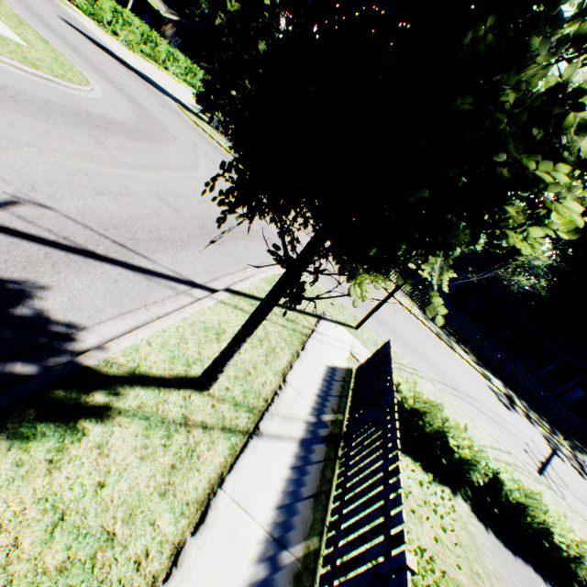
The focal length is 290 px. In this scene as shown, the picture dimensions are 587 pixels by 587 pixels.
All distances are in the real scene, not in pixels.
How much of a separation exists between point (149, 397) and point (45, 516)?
1.31 m

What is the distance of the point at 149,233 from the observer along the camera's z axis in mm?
6223

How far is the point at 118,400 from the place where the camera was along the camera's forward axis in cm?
317

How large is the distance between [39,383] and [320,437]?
3777mm

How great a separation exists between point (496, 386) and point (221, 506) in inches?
829

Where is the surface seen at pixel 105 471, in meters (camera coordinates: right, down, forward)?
(-1.69, 1.61, 2.64)

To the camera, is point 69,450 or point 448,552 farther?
point 448,552

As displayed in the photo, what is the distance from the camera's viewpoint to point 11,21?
10492 mm

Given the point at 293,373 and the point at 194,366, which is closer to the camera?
the point at 194,366

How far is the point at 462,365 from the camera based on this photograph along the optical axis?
677 inches

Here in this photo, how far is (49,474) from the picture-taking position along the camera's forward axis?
2.39 metres

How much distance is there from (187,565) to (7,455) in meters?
1.73

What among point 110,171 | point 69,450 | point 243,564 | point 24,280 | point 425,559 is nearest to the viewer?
point 69,450

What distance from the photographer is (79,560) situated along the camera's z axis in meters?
2.15

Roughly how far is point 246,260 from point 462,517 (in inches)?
301

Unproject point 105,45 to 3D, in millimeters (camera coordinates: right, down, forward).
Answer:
(-12841, -16985, 20094)

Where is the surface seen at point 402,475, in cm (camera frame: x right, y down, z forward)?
(207, 347, 559)

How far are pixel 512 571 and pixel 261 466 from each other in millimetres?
5806

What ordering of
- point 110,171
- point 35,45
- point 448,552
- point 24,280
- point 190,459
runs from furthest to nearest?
1. point 35,45
2. point 110,171
3. point 448,552
4. point 24,280
5. point 190,459

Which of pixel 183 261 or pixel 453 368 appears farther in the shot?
pixel 453 368

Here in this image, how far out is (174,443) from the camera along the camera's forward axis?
3.21 metres

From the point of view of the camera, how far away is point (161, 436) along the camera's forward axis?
3184mm

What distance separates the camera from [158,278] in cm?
531
